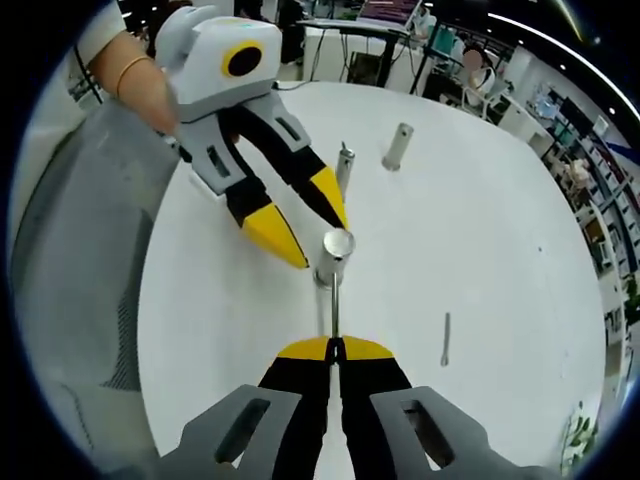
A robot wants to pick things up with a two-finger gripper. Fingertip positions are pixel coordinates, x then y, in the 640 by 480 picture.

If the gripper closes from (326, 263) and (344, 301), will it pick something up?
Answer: No

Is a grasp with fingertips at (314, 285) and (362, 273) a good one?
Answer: Yes

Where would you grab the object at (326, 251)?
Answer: [[308, 284], [364, 275]]

